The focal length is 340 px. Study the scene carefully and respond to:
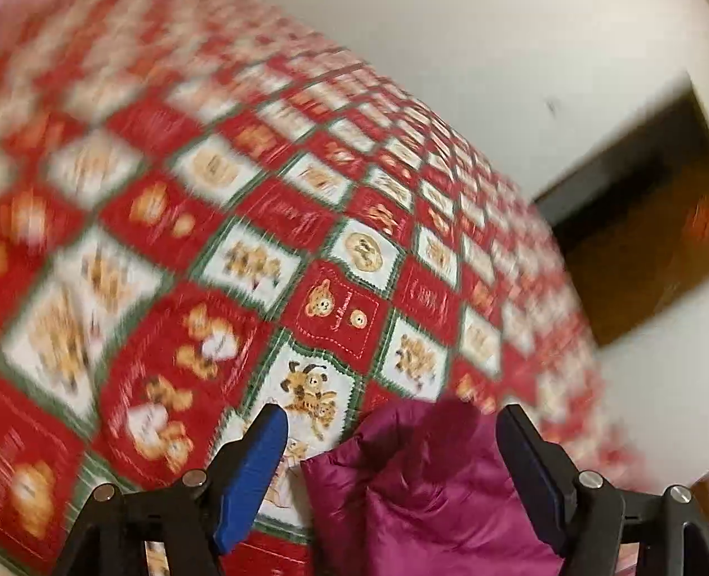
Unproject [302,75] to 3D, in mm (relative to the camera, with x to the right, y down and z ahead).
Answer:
(-123, -464, 646)

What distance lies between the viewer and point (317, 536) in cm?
20.4

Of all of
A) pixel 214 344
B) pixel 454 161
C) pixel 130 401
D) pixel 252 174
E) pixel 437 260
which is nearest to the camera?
pixel 130 401

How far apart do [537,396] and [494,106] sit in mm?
1874

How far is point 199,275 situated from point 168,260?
0.103 feet

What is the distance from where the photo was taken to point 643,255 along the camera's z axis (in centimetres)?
187.5

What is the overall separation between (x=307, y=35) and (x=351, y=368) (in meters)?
1.060

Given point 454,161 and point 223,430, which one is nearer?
point 223,430

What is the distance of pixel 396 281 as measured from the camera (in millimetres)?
427

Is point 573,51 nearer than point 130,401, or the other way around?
point 130,401

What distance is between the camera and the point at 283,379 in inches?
10.61

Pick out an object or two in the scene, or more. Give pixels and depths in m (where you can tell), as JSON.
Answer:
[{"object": "bed", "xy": [175, 245], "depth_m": 0.275}, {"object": "white wall", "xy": [499, 33], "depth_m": 1.417}, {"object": "brown door", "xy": [666, 245], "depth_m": 1.703}, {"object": "magenta jacket", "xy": [432, 536]}]

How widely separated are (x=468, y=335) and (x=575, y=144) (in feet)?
6.878

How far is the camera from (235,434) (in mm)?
220

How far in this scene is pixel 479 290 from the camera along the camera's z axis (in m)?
0.552

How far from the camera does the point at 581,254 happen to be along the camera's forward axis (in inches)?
98.15

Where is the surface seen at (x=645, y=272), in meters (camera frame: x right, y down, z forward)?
(2.061, -0.164, 1.820)

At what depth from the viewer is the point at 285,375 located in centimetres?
27.2
